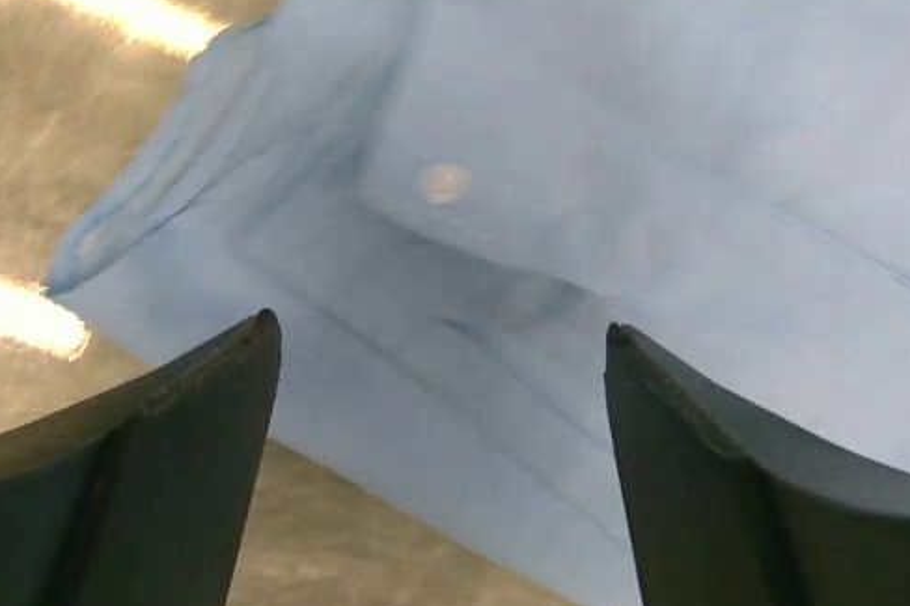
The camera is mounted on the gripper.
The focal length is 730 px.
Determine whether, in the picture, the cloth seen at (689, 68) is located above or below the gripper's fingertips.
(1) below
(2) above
2
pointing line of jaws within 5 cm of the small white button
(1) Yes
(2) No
1
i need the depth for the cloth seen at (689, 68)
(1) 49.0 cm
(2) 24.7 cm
2
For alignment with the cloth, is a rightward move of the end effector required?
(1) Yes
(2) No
1
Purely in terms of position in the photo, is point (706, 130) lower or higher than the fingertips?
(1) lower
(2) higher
2
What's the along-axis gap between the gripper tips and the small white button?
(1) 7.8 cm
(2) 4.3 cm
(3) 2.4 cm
1
